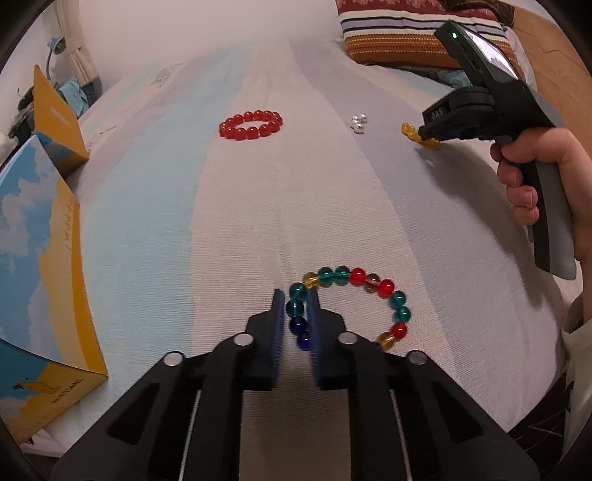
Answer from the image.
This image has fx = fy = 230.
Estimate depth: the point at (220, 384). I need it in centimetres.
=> I'd say 5.5 centimetres.
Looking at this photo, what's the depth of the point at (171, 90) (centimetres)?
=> The point at (171, 90) sits about 48.7 centimetres away.
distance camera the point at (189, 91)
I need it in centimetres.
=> It's about 43.2 centimetres away.
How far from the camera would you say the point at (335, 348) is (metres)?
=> It's about 0.075 metres away.
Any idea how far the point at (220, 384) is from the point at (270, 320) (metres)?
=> Best guess: 0.040 metres.
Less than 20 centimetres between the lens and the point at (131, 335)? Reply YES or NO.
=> YES
